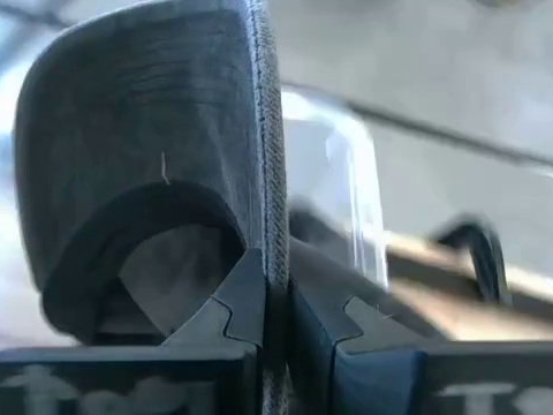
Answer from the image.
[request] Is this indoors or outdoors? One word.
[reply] Indoors
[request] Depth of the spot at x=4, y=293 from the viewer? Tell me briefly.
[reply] Approximately 26.3 centimeters.
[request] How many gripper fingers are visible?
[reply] There are two gripper fingers.
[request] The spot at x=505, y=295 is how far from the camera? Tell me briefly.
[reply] Approximately 33.2 centimeters.
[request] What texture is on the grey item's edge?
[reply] Woven, ribbed fabric
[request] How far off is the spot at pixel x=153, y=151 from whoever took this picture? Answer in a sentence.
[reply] The spot at pixel x=153, y=151 sits about 18.1 centimeters away.
